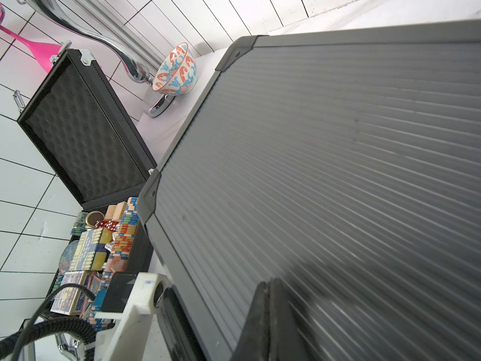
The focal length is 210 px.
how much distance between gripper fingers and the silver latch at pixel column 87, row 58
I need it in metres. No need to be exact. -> ~0.41 m
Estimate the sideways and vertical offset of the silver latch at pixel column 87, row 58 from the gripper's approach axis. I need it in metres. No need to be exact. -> left 0.28 m, up 0.09 m
